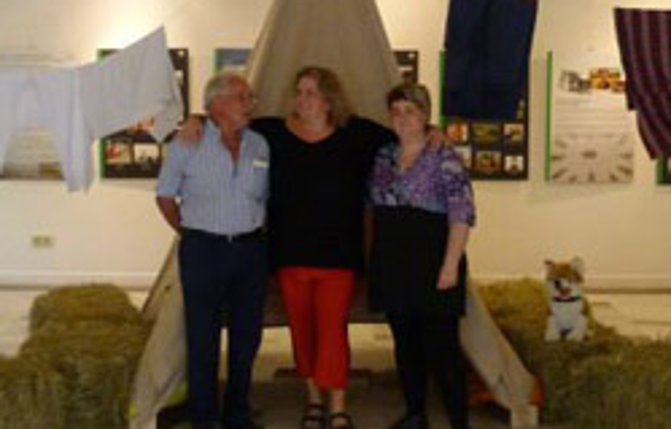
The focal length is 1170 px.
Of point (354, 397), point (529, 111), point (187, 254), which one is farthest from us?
point (529, 111)

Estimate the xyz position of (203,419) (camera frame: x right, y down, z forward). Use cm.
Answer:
(-52, 81, 472)

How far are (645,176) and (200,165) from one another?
4688mm

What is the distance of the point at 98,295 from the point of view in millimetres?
6106

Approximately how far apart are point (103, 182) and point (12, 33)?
1217 mm

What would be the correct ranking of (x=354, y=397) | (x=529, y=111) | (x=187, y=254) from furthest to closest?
1. (x=529, y=111)
2. (x=354, y=397)
3. (x=187, y=254)

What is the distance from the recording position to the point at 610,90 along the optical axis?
8252mm

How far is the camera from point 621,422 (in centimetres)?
462

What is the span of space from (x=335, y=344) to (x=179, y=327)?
672 millimetres

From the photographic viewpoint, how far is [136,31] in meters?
8.19

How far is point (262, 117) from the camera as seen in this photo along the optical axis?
5.08 metres

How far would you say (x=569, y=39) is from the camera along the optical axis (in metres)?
8.23

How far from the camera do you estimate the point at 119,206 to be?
8.37m

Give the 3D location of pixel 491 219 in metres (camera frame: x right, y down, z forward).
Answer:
(1.12, 0.04, 8.34)

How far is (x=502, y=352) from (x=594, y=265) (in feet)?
12.0

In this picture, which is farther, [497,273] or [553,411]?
[497,273]

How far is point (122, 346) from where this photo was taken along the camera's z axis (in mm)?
5082

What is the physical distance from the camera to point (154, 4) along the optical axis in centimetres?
818

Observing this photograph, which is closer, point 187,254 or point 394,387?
point 187,254

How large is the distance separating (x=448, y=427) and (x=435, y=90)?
3.78 m

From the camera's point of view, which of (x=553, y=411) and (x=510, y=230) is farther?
(x=510, y=230)

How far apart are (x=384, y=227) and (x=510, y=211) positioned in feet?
13.0

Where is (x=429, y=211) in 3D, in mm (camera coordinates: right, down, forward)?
(363, -12, 4473)
